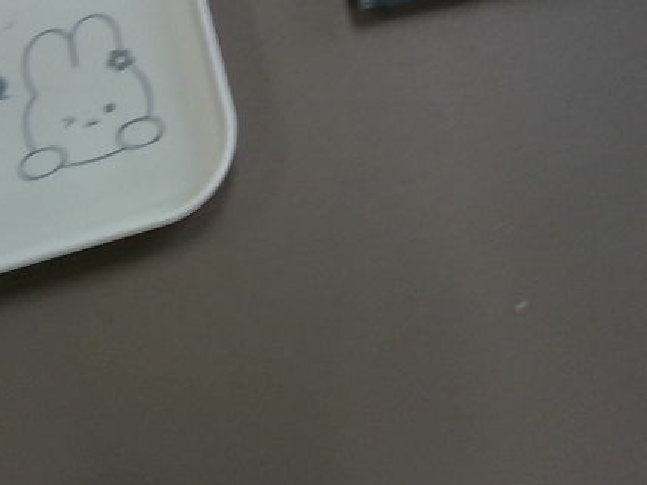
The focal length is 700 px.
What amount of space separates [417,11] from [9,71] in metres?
0.170

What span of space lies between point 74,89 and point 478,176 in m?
0.164

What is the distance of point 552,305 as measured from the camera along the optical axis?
256 millimetres

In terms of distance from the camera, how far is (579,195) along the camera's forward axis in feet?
0.861

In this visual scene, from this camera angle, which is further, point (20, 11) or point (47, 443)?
point (20, 11)

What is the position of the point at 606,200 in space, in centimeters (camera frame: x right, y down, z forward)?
(10.2, -1.6, 26.2)

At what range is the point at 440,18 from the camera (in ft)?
0.908

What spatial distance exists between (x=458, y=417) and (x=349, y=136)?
0.359 ft

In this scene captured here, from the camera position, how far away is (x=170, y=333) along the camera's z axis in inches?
10.26

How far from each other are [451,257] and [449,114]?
0.055 metres

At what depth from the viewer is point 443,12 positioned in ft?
0.908

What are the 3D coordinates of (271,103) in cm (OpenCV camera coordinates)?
(-2.1, -5.5, 27.4)

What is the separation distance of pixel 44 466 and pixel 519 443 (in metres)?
0.169

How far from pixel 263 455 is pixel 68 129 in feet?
0.486

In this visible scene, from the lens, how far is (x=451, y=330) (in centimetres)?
25.6

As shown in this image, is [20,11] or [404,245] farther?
[20,11]

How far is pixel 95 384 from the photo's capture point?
258 millimetres

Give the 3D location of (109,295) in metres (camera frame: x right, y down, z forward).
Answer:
(-0.082, 0.020, 0.264)

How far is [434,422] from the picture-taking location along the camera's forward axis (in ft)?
0.823

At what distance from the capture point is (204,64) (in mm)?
273
